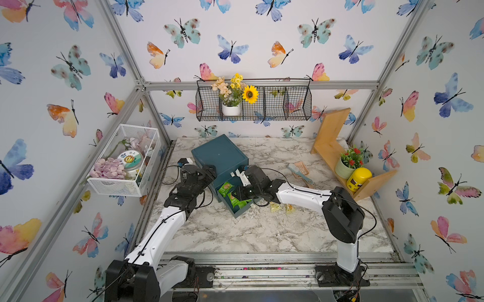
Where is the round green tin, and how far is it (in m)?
(130, 159), 0.667 m
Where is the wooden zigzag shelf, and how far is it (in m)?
(325, 145), 1.102 m
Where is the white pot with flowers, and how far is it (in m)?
(234, 110), 0.942 m
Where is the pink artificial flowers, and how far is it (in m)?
(111, 168), 0.606 m
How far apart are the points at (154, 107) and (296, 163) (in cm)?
85.5
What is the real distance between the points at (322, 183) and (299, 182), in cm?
12.5
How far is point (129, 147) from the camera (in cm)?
76.9
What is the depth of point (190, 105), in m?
1.071
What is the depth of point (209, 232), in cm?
86.8
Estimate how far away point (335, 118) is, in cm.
95.8
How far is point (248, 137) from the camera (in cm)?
125.8
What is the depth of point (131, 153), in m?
0.680
